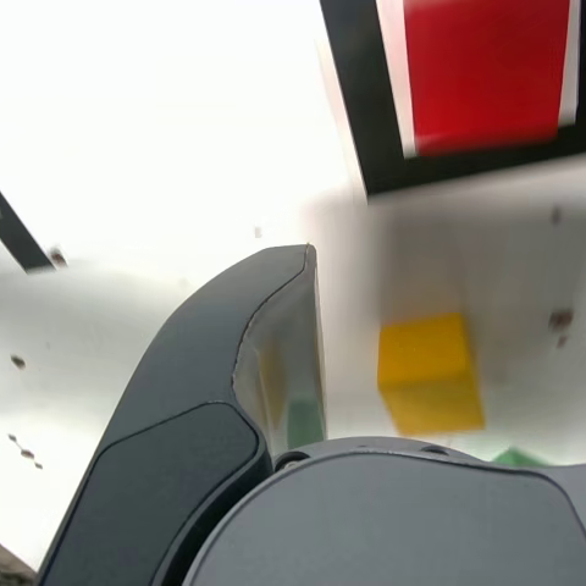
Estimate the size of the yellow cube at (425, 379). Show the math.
Actual span ≈ 5.3 cm
Edges: (414, 322), (437, 433)
Span in the image = √((437 − 414)² + (433 − 322)²) = 113 px
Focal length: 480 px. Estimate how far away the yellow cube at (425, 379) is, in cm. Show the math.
Depth = focal length × actual span / span in the image = 480 × 5.3 / 113 = 22.5 cm
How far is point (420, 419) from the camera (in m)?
0.219
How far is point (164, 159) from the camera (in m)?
0.203
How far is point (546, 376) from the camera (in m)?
0.244
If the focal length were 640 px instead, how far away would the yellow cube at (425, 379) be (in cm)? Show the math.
Depth = focal length × actual span / span in the image = 640 × 5.3 / 113 = 30.0 cm
